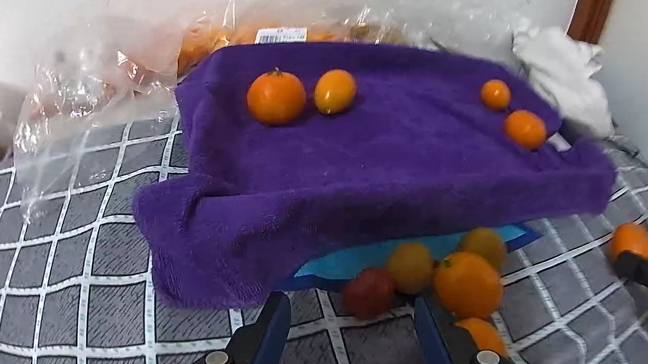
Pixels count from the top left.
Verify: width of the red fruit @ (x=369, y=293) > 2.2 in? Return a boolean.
False
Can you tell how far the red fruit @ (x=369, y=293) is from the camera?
It's 12.9 cm away.
